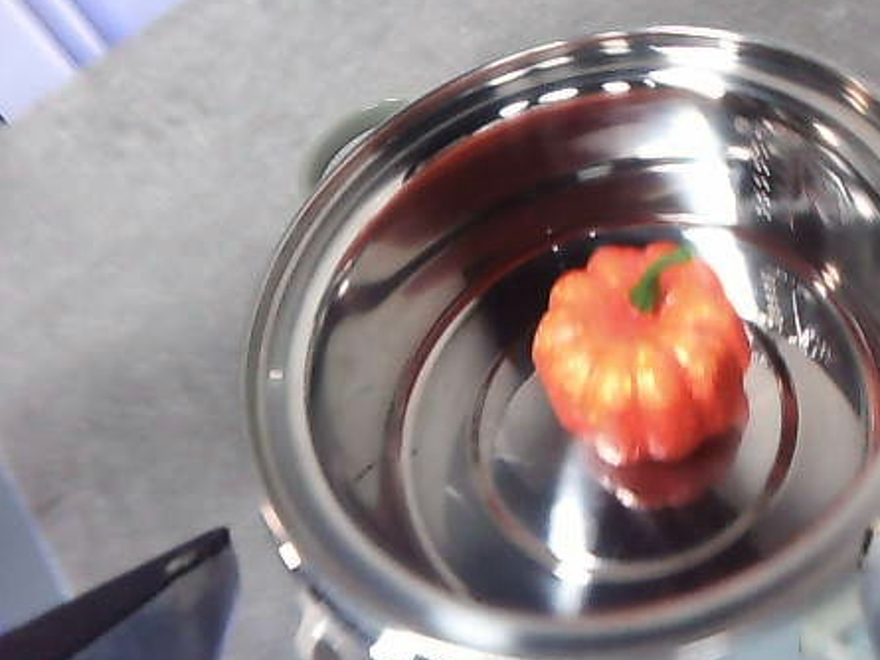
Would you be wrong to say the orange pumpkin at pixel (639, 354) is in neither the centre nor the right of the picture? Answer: yes
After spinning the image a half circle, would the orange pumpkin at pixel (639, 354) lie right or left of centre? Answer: left
